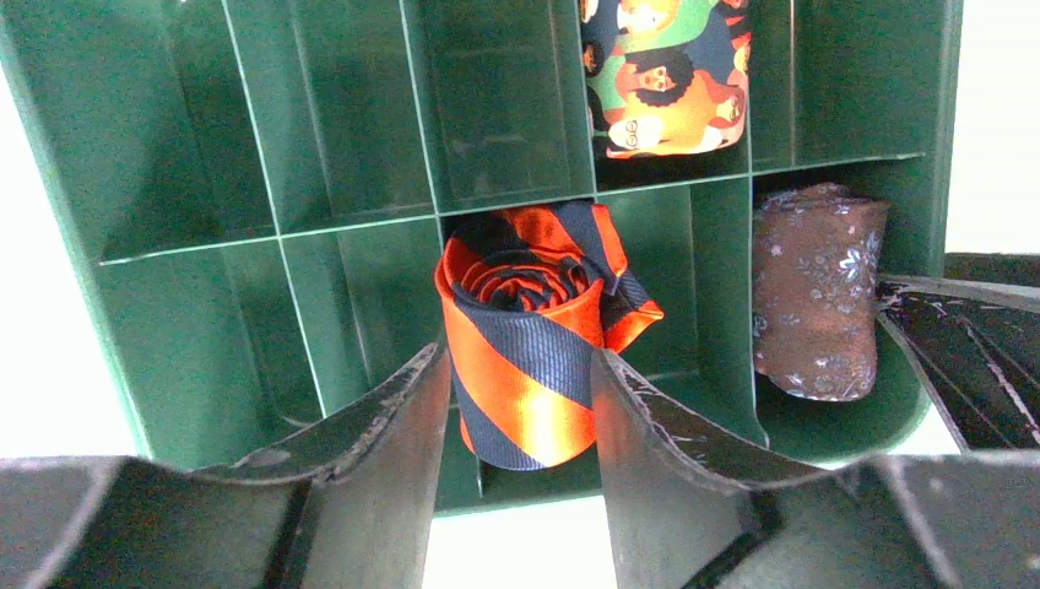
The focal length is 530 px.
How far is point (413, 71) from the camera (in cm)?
18.7
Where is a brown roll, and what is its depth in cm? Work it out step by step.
Position in the image: (814, 287)
Endpoints: (807, 399), (823, 182)
Size in pixels = sqrt((823 - 807)**2 + (399 - 182)**2) = 218 px
Real size ~ 8.4 cm
Distance = focal length * real size / size in pixels = 530 * 8.4 / 218 = 20.4 cm
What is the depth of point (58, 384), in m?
0.274
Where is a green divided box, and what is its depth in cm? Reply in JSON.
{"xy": [161, 183], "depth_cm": 22.0}
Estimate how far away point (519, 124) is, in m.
0.254
